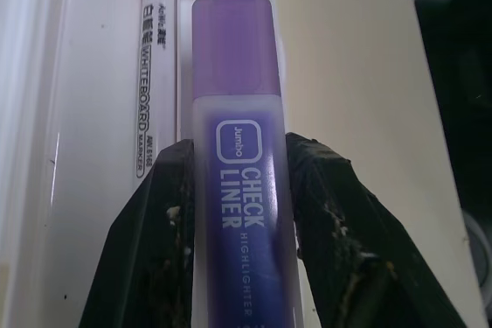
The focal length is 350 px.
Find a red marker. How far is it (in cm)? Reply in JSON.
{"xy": [151, 82], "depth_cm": 12.6}
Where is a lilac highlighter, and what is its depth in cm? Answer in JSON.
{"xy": [238, 171], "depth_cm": 8.1}
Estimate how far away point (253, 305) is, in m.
0.073
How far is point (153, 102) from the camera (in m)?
0.125
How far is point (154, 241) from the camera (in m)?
0.060
